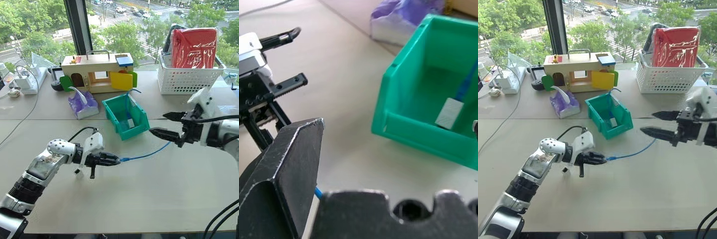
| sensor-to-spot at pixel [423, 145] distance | 24.2 centimetres |
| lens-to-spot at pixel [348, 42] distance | 44.3 centimetres |
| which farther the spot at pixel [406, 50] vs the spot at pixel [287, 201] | The spot at pixel [406, 50] |
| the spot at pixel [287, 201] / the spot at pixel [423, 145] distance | 19.5 centimetres |
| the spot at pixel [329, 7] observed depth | 55.2 centimetres |
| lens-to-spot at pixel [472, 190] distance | 22.6 centimetres |
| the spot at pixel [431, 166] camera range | 24.9 centimetres |
